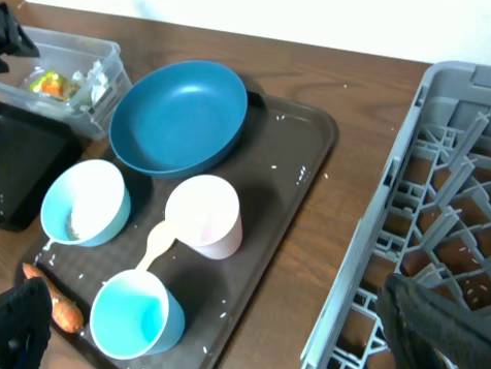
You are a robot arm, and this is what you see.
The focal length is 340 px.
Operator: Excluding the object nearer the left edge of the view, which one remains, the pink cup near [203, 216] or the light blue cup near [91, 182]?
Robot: the pink cup
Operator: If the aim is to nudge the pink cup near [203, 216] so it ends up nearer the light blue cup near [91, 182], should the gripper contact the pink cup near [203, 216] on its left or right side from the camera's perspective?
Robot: right
